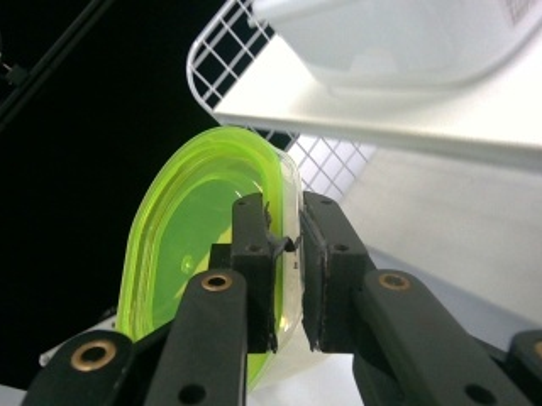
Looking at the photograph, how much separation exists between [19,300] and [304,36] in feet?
4.02

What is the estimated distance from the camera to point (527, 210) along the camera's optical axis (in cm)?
29.6

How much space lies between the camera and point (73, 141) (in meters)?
1.01

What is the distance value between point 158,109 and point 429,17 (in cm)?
108.1

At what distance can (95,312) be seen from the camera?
1185 millimetres

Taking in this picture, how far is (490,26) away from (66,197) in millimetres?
1137

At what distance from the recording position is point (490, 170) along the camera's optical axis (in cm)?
33.7

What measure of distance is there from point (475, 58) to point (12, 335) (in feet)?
4.47

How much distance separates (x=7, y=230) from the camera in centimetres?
98.7

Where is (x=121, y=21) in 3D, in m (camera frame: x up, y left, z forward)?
(0.504, 0.415, 0.990)

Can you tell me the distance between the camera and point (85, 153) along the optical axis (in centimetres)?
103.7

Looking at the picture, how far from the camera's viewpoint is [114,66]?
1.01 m

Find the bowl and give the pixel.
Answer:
(187, 246)

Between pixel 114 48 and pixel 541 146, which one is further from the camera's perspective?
pixel 114 48

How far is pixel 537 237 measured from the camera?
28.0 centimetres

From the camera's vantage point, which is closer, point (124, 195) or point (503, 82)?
point (503, 82)

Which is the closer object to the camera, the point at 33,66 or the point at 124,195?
the point at 33,66

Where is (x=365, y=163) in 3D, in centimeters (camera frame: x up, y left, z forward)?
(4.8, -11.2, 45.0)
